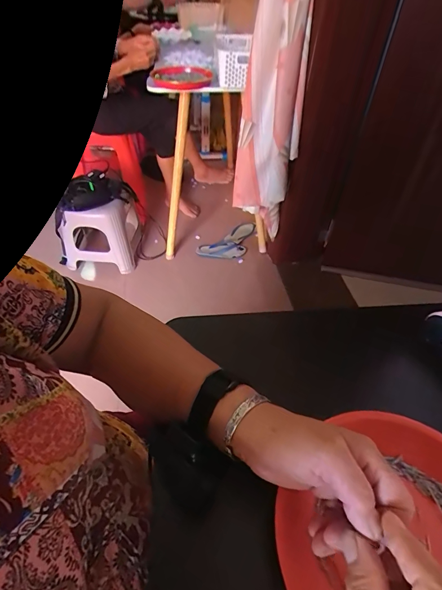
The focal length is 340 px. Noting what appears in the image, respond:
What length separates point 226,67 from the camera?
1.09m

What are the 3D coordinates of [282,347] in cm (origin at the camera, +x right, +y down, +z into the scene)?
(9.2, 7.8, 51.3)

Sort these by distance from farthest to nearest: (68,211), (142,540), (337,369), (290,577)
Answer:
(68,211)
(337,369)
(142,540)
(290,577)

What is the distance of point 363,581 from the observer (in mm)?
194

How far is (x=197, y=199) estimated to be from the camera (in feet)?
6.91

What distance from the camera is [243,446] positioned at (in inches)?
10.22

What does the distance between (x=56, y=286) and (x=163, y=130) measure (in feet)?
4.97

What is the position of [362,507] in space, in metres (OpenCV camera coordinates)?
(0.087, 0.131, 0.211)

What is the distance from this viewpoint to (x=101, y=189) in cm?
137.7

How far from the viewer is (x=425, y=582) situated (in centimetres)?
17.2

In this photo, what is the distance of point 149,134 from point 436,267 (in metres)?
1.42

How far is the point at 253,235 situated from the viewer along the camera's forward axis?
1.81m

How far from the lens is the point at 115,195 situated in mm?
1398

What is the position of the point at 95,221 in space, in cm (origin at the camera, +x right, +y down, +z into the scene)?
(-50.0, -29.3, 136.5)

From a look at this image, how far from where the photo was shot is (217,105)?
209.6 cm

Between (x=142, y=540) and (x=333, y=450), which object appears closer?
(x=333, y=450)

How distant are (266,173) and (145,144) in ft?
4.07

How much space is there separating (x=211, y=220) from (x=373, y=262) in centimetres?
97.4

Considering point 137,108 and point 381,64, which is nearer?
point 381,64

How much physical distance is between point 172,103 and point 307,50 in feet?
2.42

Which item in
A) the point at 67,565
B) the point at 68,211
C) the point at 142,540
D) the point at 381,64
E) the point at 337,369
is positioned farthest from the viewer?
the point at 68,211

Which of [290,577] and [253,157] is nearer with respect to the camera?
[290,577]

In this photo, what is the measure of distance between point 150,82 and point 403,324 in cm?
112.3
